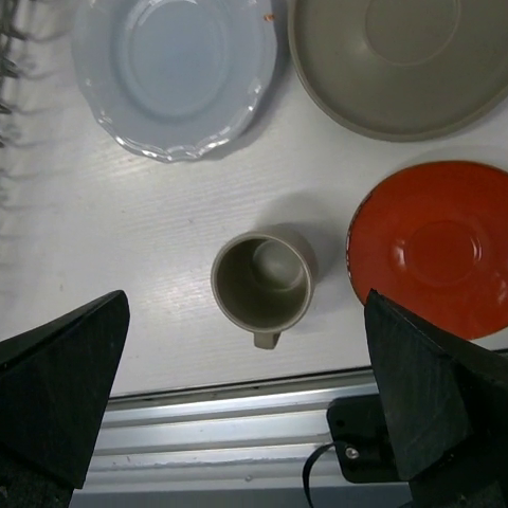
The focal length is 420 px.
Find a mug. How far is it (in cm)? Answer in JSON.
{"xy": [264, 274], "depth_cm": 30.9}
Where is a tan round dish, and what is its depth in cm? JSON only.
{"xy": [397, 69], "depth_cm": 25.4}
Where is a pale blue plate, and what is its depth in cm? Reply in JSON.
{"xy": [174, 73], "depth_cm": 29.0}
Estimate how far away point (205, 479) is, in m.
0.38
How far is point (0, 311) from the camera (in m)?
0.40
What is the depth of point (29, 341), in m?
0.10
